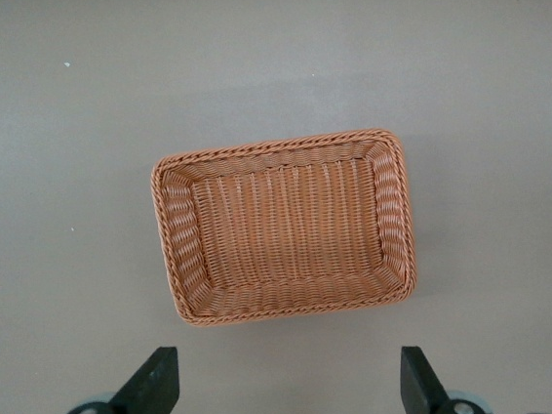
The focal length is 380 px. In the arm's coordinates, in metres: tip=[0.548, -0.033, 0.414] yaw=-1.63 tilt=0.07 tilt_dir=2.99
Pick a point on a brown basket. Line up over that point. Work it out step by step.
Brown basket: pixel (286, 227)
Spot straight below the gripper: (308, 212)
Offset right in the image ≈ -0.035 m
Offset up in the image ≈ -0.021 m
Image right, in the arm's axes = (cos(yaw), sin(yaw)) = (cos(-1.63), sin(-1.63)) = (-0.059, -0.998)
Image up, in the arm's axes = (-sin(yaw), cos(yaw)) = (0.998, -0.059)
Move = offset right × image right + offset up × image up = -0.035 × (-0.059, -0.998) + (-0.021) × (0.998, -0.059) = (-0.019, 0.036) m
Target = tip + move = (0.548, -0.033) + (-0.019, 0.036) = (0.529, 0.003) m
Distance to move = √((-0.019)² + 0.036²) = 0.041 m
Lined up before the move (within 0.02 m)? 0.041 ≥ 0.02, so no
